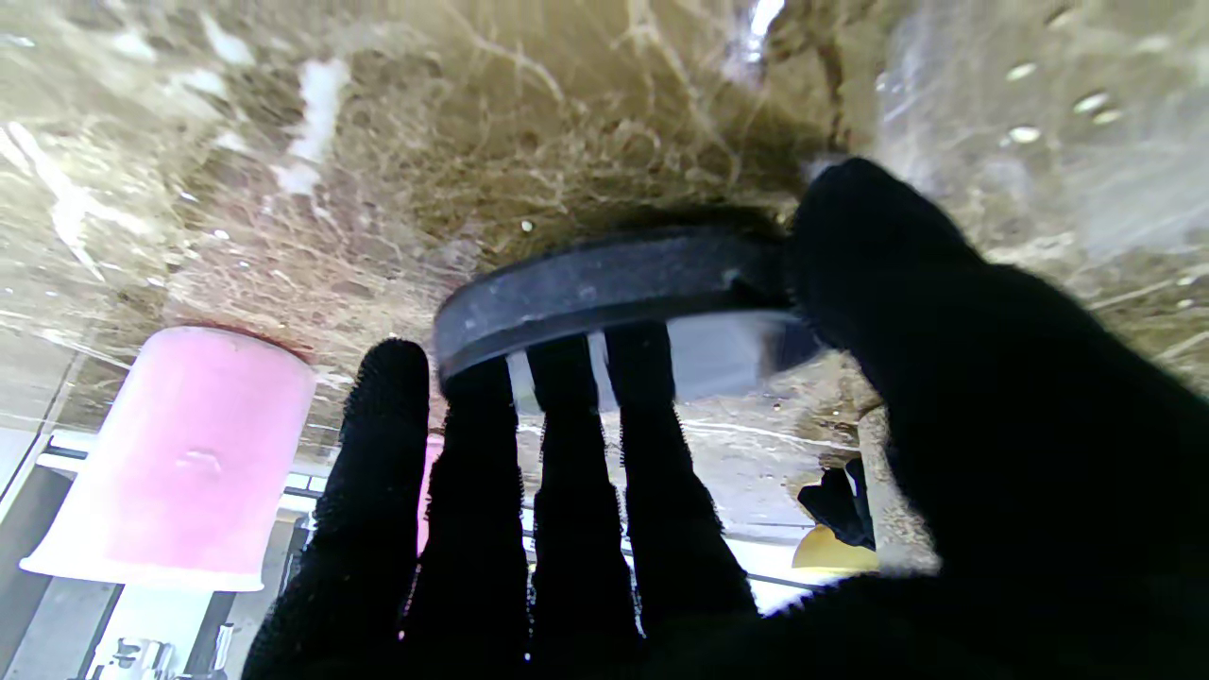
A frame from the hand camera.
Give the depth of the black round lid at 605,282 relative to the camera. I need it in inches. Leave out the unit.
3.3
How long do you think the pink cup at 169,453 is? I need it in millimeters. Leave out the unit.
80
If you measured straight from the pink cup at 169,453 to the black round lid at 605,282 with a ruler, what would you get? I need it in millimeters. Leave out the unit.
154
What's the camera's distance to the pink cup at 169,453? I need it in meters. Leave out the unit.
0.155
